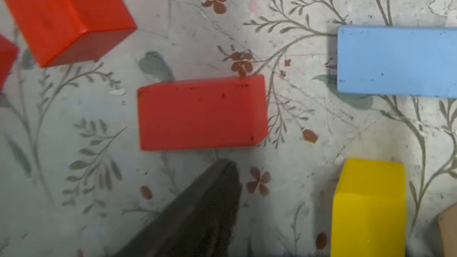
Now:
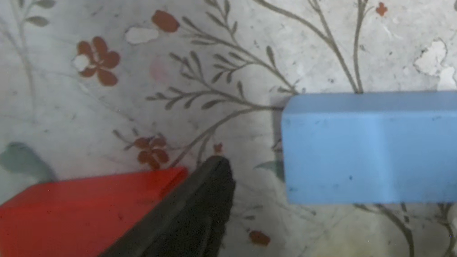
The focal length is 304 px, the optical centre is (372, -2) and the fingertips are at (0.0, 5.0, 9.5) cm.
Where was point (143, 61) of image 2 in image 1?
out of view
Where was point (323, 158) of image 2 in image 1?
[364, 59]
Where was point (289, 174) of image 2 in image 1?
[340, 71]
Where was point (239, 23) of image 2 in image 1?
out of view
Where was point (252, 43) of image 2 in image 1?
out of view
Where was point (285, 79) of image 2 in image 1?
[339, 13]
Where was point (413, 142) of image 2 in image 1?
[427, 51]
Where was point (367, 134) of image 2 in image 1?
[395, 43]
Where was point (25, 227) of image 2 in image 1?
[159, 99]
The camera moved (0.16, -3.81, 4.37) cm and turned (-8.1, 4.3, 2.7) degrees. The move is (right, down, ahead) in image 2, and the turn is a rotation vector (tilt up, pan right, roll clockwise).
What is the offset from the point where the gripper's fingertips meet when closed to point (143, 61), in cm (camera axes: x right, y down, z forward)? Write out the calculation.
In image 1: out of view, so can't triangulate
Depth ≈ 10.2 cm
Right of the camera = (x − centre x) × depth ÷ focal length = (143 − 372) × 10.2 ÷ 304 = -7.7 cm
Down from the camera = (y − centre y) × depth ÷ focal length = (61 − (-2)) × 10.2 ÷ 304 = 2.1 cm
From the fingertips = (right, down, depth) − fingertips = (-7.7, 2.1, 10.2) − (0.0, 5.0, 9.5) = (-7.7, -2.9, 0.7) cm
Is that point where the fingertips would close? no
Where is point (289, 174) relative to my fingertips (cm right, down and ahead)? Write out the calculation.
In image 1: (340, 71)
Lens distortion: small
Corrected for the turn = (340, 71) rotated by (8.1, -4.3, -2.7) degrees = (320, 29)
Parallax in y = 29 − 174 = -145 px
Pixels from centre = 29 − (-2) = 31 px
Depth = (focal length × move down − pixels from centre × move ahead) ÷ parallax = (304 × (-3.81) − 31 × 4.37) ÷ (-145) = (-1158.24 − 135.47) ÷ (-145) = -1293.71 ÷ (-145) = 8.9 cm
Right of the camera ≈ -2.5 cm
Down from the camera ≈ 4.9 cm
From the fingertips = (right, down, depth) − fingertips = (-2.5, 4.9, 8.9) − (0.0, 5.0, 9.5) = (-2.5, -0.1, -0.6) cm
Is that point where the fingertips would close? maybe
